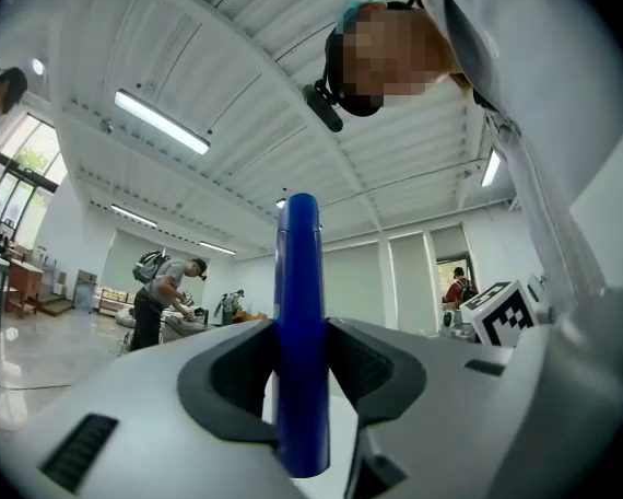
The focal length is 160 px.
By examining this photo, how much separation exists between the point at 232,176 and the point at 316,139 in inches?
54.62

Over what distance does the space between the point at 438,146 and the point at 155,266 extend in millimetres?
3579

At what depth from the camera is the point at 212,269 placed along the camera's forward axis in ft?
15.774

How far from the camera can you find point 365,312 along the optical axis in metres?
3.427

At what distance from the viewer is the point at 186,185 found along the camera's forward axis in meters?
2.273

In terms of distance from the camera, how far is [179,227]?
137.99 inches

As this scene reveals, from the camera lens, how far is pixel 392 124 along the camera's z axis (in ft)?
4.777

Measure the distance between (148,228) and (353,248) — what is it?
5648 mm

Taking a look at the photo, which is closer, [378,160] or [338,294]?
[378,160]

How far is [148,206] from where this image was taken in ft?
8.485

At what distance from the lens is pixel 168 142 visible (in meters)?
1.458

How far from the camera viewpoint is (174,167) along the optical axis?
5.641ft

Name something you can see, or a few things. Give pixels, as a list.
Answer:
- bottle (302, 333)

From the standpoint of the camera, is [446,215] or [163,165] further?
[446,215]

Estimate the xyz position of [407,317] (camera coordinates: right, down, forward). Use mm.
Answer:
(1967, 1407, 3054)

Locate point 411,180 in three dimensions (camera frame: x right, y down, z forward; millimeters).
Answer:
(1588, -1067, 2278)

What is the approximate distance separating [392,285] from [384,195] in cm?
186.0

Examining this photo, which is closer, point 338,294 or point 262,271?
point 338,294
